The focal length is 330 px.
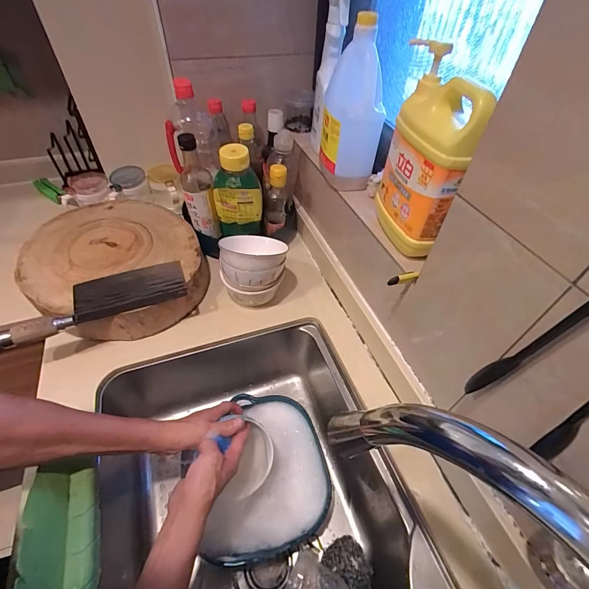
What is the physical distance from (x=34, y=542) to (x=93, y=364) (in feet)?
1.00

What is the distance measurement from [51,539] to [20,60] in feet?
3.08

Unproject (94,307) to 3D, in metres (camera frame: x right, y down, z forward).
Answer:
(-0.343, 0.022, 0.556)

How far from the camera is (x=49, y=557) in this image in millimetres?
377

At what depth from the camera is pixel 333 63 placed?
0.59 meters

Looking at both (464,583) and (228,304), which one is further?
(228,304)

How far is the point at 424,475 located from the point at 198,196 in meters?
0.62

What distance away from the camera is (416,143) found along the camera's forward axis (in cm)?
41.6

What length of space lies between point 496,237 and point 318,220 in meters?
0.49

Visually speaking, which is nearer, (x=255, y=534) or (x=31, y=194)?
(x=255, y=534)

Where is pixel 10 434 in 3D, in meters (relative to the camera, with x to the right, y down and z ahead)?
(-0.326, 0.160, 0.373)

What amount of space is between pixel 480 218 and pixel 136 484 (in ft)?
2.37

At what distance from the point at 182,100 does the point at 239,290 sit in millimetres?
380

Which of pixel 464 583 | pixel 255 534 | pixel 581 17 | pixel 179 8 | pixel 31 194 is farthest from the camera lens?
pixel 31 194

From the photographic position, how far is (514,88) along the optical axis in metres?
0.27

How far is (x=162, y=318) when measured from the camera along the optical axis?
1.995 feet

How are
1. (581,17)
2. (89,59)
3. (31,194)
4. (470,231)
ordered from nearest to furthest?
(581,17) → (470,231) → (89,59) → (31,194)

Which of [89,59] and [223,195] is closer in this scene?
[223,195]

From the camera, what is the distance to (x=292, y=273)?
28.78 inches

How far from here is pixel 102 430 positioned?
0.43 meters

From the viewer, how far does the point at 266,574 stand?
1.978ft

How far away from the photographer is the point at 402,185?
0.46 m

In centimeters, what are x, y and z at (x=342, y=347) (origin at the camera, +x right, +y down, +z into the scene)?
(9.4, 10.2, 63.1)
